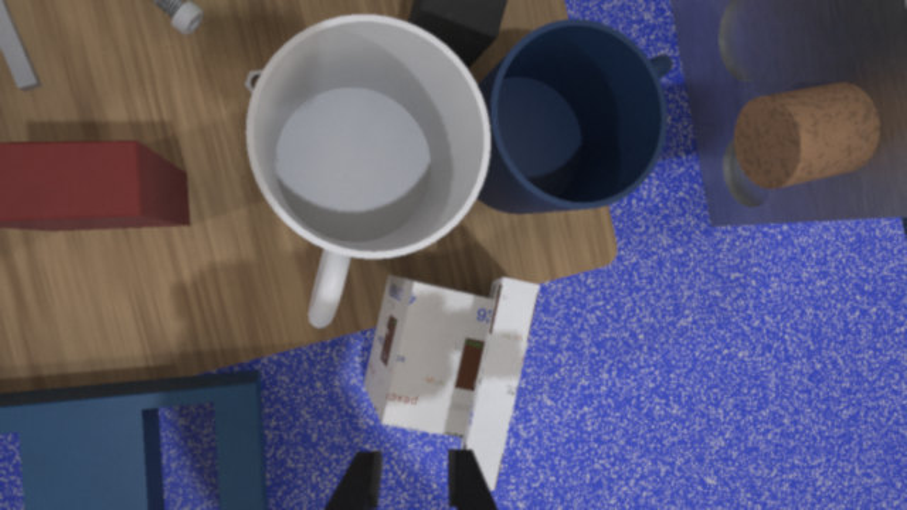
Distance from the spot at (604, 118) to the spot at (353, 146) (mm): 134 millimetres
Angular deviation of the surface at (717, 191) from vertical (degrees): 0°
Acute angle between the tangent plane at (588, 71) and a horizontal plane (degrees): 89°
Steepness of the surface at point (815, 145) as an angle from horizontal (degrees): 15°
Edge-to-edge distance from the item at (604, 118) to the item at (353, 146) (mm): 5 millimetres
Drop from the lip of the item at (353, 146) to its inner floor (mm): 88 millimetres
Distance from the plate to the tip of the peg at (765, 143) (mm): 40 millimetres
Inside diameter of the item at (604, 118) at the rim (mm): 78 millimetres
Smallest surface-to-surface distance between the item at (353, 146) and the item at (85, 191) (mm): 36 millimetres
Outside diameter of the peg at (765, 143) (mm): 41 millimetres
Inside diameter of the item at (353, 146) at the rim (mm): 90 millimetres
